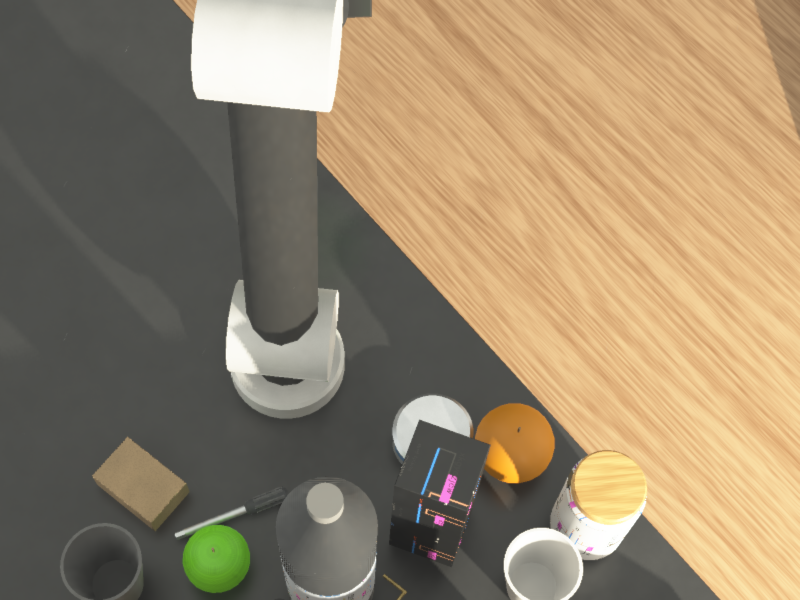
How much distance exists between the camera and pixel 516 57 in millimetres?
2379

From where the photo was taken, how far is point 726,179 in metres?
2.290

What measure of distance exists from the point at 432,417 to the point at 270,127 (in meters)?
0.459

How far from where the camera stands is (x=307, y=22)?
0.993 metres

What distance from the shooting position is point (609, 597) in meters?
1.383

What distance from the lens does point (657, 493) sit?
2.059 meters

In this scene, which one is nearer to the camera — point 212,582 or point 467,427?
point 212,582

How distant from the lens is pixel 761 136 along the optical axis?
232.7cm

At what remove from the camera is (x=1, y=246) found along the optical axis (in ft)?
5.005

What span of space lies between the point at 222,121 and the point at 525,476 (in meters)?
0.561

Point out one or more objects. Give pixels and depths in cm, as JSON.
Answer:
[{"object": "cup", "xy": [103, 564], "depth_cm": 137.7}]

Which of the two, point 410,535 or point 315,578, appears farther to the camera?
point 410,535

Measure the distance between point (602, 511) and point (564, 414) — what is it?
0.840 meters

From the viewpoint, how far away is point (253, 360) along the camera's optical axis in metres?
1.352

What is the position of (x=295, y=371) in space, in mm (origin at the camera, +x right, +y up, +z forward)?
(-105, -72, 1361)

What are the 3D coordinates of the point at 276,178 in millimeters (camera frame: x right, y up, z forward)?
(-102, 101, 1121)

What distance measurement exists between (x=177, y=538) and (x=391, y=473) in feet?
0.759

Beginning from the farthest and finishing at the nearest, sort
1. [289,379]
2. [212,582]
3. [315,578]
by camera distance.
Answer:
1. [289,379]
2. [212,582]
3. [315,578]
